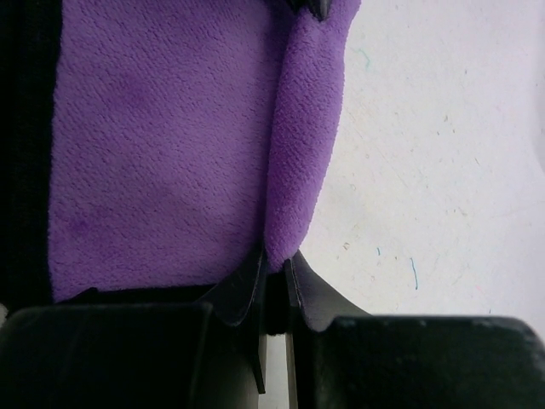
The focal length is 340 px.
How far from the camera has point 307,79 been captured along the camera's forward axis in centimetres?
14.8

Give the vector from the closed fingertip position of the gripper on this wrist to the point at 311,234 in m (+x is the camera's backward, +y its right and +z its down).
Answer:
(-0.033, 0.019, -0.004)

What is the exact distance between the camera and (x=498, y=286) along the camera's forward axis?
32.9 cm

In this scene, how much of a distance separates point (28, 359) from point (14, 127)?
3.85 inches

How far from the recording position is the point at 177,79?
0.133 metres

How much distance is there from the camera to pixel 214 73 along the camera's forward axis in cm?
14.3

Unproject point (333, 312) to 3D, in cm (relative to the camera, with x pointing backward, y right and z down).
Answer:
(-3.4, 0.6, 1.0)

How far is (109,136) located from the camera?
0.118 m

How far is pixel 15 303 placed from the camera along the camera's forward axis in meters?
0.099

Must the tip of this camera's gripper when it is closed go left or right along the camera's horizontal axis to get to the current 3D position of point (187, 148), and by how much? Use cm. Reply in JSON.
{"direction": "left", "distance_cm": 3.6}

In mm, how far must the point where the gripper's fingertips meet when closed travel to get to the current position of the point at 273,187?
28

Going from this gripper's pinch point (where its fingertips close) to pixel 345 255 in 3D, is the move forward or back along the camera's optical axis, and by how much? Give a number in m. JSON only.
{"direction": "forward", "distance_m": 0.049}

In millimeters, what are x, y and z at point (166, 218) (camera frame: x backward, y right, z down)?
(-131, -44, 3)

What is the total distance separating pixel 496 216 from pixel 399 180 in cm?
16.8

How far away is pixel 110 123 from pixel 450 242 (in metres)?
0.261

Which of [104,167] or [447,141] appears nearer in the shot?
[104,167]

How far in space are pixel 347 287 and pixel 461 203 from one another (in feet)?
0.514

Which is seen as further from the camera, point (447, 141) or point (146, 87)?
point (447, 141)

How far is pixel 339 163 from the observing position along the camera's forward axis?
0.198 metres

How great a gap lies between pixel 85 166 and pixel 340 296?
93mm

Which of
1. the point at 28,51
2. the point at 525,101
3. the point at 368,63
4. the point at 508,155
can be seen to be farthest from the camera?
the point at 525,101

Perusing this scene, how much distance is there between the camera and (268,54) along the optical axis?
0.510ft

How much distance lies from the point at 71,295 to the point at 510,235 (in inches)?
15.63

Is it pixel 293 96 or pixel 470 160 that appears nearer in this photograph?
pixel 293 96

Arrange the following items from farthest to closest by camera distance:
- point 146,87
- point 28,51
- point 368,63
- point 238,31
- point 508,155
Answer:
point 508,155 > point 368,63 > point 238,31 > point 146,87 > point 28,51

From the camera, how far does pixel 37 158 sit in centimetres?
10.4

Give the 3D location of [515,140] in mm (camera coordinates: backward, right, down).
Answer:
(-372, 265, -78)
